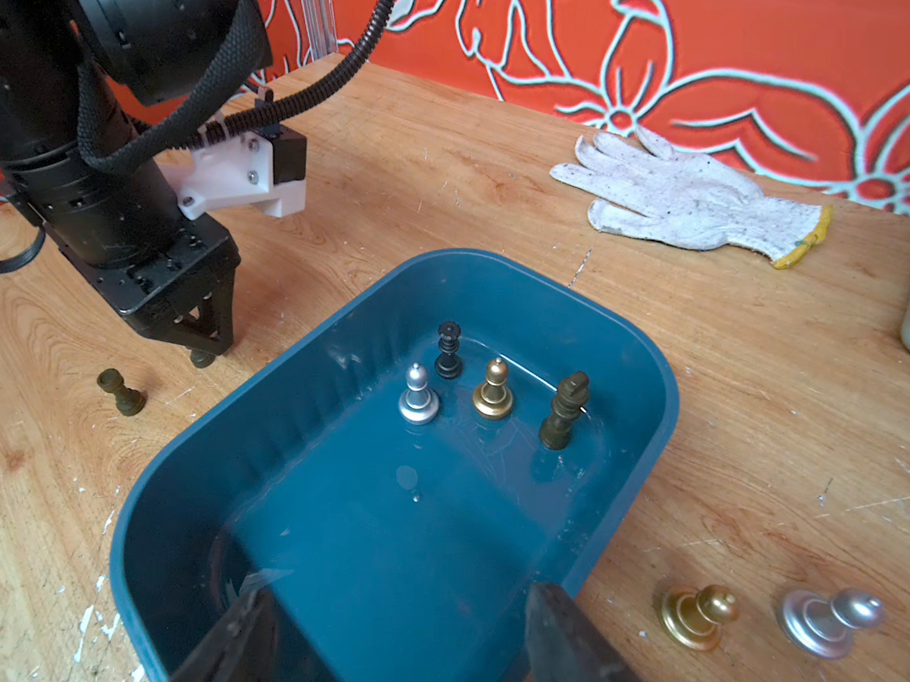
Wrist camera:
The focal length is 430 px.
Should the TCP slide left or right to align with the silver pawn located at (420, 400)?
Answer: I'm going with right.
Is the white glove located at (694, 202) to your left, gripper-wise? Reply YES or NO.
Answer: NO.
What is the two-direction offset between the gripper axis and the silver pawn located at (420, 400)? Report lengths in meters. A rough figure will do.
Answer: The gripper should go 0.01 m right and 0.05 m down.
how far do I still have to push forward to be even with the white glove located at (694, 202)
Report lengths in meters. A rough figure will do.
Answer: About 0.33 m.
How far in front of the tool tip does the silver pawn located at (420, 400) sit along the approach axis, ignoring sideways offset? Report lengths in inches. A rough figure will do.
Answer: That'd be 7 in.
